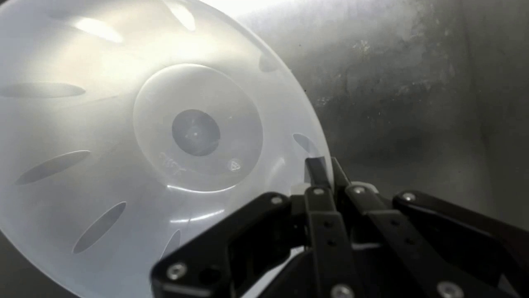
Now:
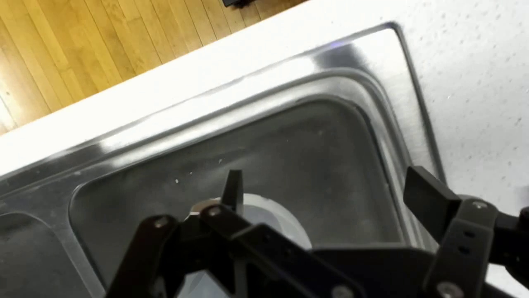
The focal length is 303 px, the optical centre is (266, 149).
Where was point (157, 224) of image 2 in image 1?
on the gripper
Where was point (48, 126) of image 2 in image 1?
out of view
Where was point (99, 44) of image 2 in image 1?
out of view
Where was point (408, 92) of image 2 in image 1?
out of view
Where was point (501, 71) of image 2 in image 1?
out of view
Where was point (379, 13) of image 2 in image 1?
out of view
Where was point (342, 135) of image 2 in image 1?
out of view
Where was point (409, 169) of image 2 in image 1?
on the gripper
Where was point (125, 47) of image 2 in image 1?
out of view
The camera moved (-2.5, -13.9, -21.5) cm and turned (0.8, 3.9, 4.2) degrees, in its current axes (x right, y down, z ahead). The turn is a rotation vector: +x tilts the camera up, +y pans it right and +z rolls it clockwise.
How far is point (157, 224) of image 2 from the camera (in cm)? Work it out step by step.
In image 1: it moves with the camera, so can't triangulate
Estimated depth ≈ 10.5 cm
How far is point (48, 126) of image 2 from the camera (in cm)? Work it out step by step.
In image 1: out of view, so can't triangulate
Estimated depth ≈ 27.6 cm
